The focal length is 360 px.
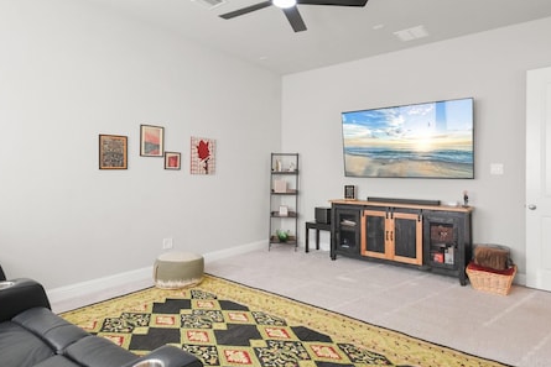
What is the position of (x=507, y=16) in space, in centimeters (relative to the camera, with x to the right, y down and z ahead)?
(259, -187, 395)

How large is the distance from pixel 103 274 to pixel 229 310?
160 centimetres

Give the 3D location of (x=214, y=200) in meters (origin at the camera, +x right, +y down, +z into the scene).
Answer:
(-0.87, 0.25, 5.21)

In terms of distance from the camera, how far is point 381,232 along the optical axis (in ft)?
15.7

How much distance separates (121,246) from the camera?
414 centimetres

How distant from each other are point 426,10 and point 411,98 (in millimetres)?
1376

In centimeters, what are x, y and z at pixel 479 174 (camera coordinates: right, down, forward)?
(255, -11, 446)

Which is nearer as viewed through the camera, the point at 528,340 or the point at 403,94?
the point at 528,340

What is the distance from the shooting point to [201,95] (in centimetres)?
496

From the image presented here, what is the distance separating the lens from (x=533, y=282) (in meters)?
3.96

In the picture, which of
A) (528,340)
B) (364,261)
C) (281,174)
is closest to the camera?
(528,340)

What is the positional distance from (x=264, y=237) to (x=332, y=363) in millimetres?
3647

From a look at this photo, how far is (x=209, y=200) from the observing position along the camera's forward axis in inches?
202

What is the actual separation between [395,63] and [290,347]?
417 centimetres

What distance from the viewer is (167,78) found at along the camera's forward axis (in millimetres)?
4544

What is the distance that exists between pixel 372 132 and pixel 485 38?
1.80 metres

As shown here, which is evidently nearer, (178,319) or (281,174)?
(178,319)

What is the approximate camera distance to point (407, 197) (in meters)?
5.05

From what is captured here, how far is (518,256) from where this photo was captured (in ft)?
13.7

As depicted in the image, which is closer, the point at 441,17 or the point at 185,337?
the point at 185,337

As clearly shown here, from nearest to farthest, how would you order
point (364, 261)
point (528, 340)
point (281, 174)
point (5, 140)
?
point (528, 340), point (5, 140), point (364, 261), point (281, 174)

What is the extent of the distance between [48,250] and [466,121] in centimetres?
487

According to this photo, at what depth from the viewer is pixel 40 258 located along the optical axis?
3.51 meters
